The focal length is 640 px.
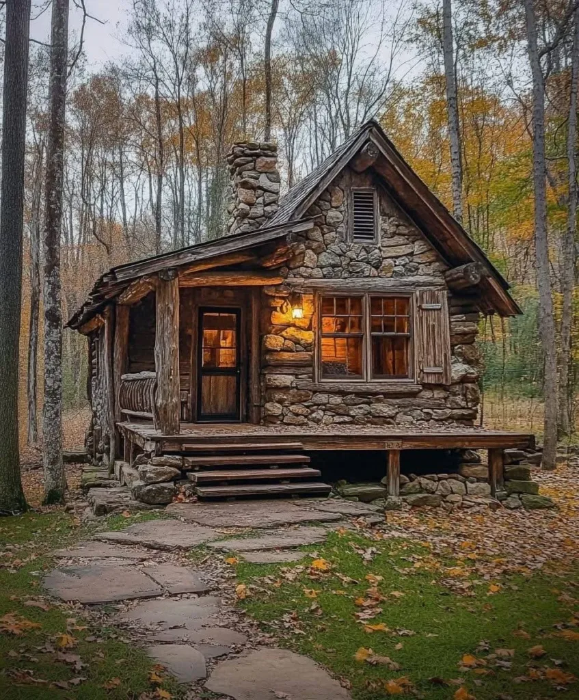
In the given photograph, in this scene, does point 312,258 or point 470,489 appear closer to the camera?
point 470,489

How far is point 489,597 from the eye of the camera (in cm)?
538

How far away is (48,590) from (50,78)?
28.2 ft

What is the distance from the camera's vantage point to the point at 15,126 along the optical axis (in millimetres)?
9086

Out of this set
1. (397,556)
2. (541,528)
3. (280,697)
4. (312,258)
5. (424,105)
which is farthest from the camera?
(424,105)

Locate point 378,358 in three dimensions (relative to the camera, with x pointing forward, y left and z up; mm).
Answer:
(11945, -1659, -160)

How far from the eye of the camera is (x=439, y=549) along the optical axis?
6.89 meters

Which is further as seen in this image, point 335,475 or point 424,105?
point 424,105

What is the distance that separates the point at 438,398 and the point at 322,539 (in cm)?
593

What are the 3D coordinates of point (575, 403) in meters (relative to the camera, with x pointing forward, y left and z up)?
(17.33, -7.76, -1.45)

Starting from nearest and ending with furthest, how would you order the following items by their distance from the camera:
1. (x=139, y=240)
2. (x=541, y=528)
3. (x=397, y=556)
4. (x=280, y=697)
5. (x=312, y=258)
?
(x=280, y=697)
(x=397, y=556)
(x=541, y=528)
(x=312, y=258)
(x=139, y=240)

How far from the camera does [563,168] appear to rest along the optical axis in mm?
17531

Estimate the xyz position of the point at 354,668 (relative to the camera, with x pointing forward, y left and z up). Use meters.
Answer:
(3.80, -0.39, -1.89)

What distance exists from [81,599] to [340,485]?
5.35 metres

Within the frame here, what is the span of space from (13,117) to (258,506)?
6.41 m

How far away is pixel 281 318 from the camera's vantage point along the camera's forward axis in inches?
449

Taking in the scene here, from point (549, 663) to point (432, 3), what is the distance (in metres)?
20.5

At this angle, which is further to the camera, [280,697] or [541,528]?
[541,528]

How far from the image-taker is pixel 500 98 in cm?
1994

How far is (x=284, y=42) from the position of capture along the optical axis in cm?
2395

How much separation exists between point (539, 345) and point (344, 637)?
1689cm

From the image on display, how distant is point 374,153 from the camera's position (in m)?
11.3

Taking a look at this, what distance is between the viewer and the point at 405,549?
6.79m
